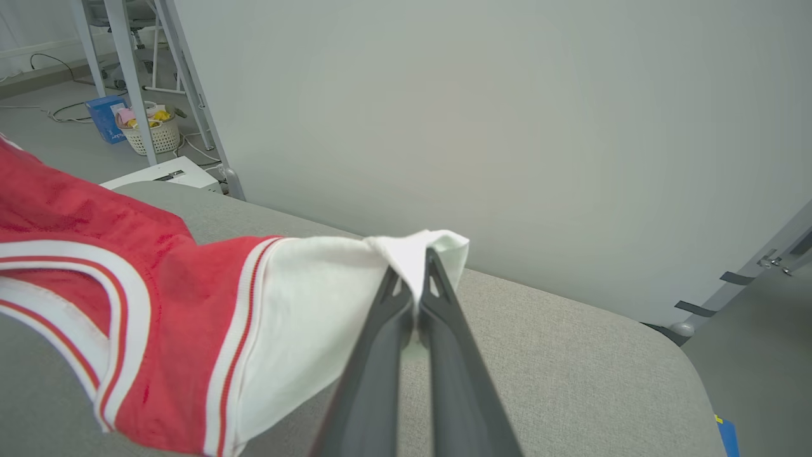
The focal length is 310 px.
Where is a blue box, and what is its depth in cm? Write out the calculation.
Pixel: (104, 119)
Edges: (103, 97), (116, 143)
Apparent size = √((116 − 103)² + (143 − 97)²) = 48 px
True size ≈ 22.7 cm
Distance = focal length × true size / apparent size = 310 × 22.7 / 48 = 146.6 cm
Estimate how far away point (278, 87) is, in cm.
66.8
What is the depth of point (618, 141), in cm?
45.7
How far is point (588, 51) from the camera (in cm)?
41.0
